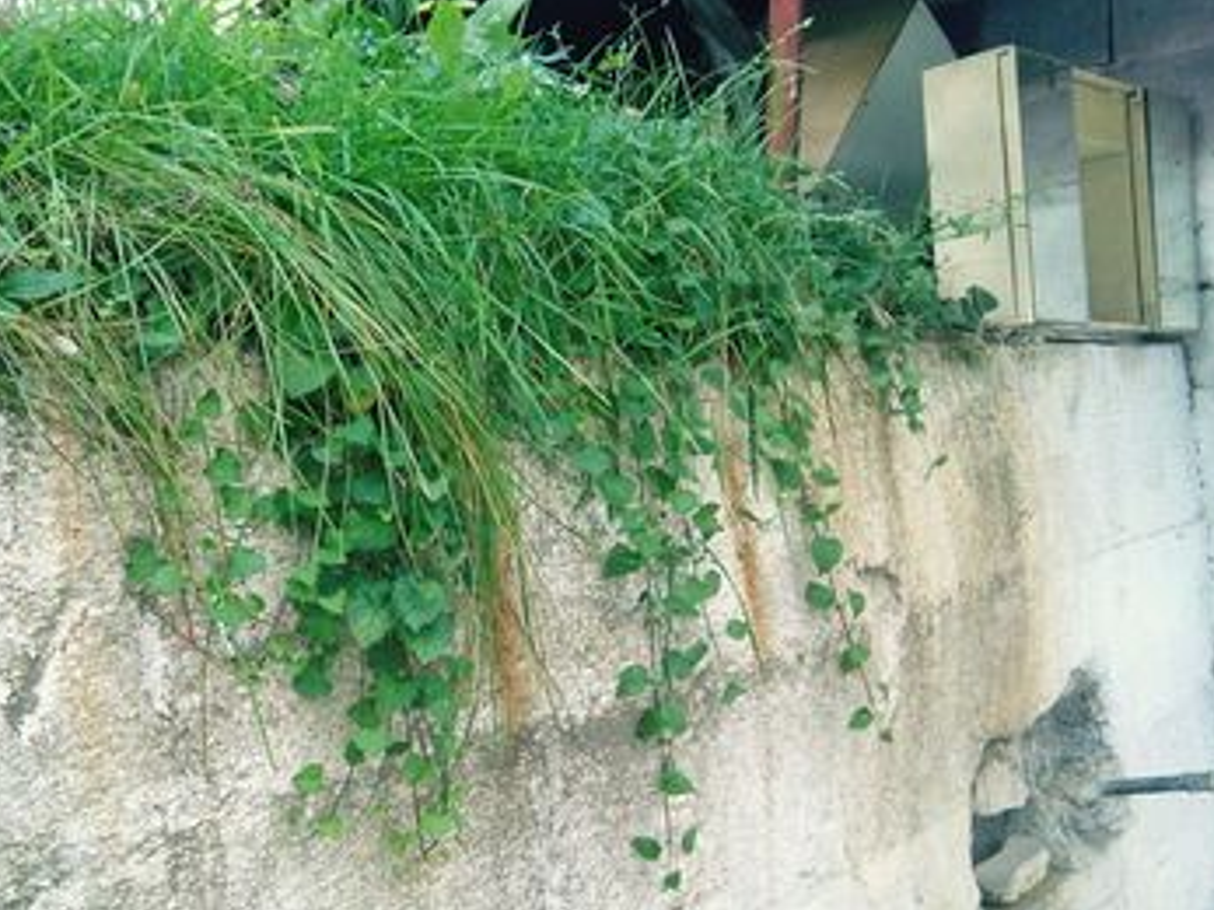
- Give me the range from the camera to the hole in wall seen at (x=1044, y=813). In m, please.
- about 1.917 m
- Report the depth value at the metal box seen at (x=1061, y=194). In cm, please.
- about 190.4 cm
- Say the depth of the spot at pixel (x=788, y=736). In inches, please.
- about 56.8 in
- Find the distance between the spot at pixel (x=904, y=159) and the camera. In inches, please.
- about 77.8 in
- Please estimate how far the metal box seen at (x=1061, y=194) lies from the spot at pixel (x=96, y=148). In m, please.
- about 1.279 m
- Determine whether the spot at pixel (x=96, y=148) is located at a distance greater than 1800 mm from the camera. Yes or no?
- no
